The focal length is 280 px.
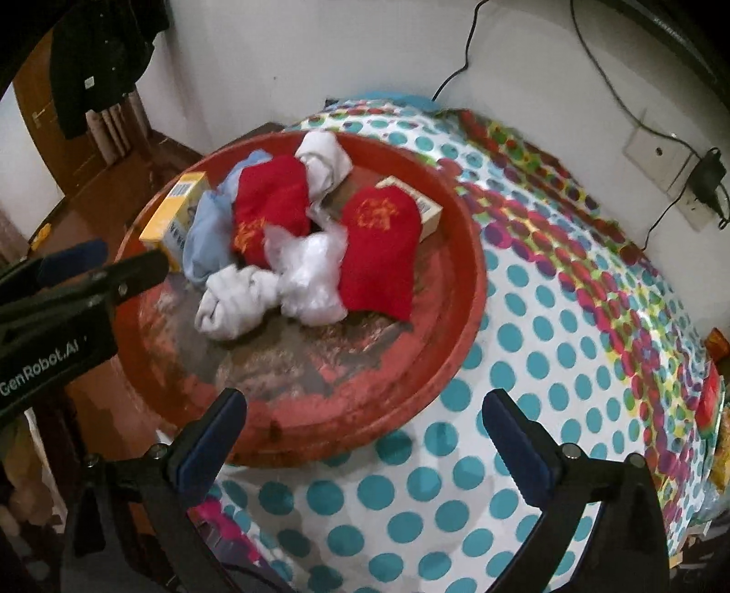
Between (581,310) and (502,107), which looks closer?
(581,310)

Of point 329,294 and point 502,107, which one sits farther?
point 502,107

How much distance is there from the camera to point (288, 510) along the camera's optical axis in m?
0.143

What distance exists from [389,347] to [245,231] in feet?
0.451

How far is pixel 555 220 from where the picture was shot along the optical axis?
282mm

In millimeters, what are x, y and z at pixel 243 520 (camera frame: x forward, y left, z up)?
(135, 81, -142)

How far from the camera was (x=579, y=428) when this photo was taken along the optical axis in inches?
6.71

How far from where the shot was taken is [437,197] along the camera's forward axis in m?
0.243

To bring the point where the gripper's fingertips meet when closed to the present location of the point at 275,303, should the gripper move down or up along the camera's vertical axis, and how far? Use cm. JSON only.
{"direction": "up", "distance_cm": 4.1}

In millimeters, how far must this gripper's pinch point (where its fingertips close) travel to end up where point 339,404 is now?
59

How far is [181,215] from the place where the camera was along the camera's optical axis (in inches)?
7.74

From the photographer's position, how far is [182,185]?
0.205 metres

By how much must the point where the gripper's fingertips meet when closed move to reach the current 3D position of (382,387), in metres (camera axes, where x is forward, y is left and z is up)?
(0.056, -0.011, -0.017)

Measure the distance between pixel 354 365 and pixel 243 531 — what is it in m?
0.146

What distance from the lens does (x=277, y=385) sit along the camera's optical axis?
18.2cm

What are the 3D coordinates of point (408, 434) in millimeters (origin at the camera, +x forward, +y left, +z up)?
(171, -28, -83)

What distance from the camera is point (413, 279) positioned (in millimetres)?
209

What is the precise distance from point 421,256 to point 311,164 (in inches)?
5.12

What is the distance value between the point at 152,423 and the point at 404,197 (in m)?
0.226

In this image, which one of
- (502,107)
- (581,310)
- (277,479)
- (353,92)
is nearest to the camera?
(277,479)

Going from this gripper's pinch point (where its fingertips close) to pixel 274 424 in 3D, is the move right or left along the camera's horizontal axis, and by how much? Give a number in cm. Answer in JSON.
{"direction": "left", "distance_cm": 6.2}

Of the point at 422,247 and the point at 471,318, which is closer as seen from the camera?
the point at 471,318

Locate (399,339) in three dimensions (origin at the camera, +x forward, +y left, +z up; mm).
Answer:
(202, -25, -22)

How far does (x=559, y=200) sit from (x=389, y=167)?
250 mm

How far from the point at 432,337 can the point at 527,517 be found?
0.165 meters

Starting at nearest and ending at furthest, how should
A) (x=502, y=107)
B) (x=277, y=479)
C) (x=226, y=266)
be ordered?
(x=277, y=479) → (x=226, y=266) → (x=502, y=107)

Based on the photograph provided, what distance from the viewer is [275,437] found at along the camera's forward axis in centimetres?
16.4
